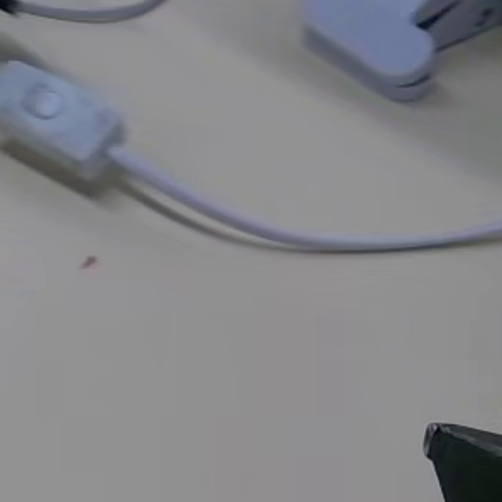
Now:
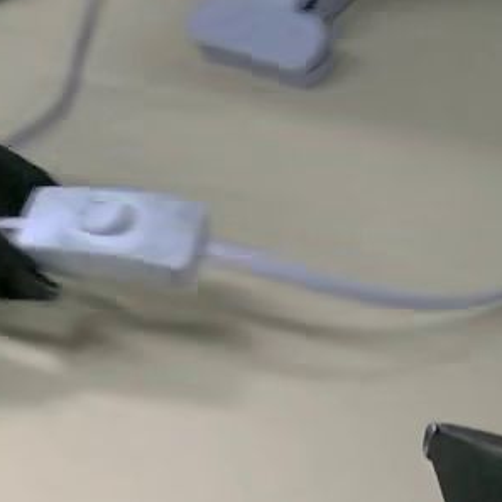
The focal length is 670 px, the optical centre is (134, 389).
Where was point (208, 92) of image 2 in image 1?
[302, 79]
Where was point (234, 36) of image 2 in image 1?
[341, 34]
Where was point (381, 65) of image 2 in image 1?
[473, 102]
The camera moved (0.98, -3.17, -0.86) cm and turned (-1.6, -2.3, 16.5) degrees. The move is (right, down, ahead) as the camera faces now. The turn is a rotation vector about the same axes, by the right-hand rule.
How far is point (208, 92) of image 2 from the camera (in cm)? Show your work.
Same point in image 1: (302, 79)
Lens distortion: small
Corrected for the turn = (302, 79) rotated by (1.6, 2.3, -16.5) degrees = (233, 14)
Parallax in y = 14 - 92 = -78 px
Pixels from centre = 14 - 389 = -375 px
Depth = (focal length · move down - pixels from centre · move ahead) / parallax = (670 · (-3.17) - (-375) · (-0.86)) / (-78) = (-2123.9 - 322.5) / (-78) = -2446.4 / (-78) = 31.4 cm
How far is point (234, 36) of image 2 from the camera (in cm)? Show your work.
Same point in image 1: (341, 34)
Lens distortion: too large to triangulate
Estimated depth ≈ 31.2 cm
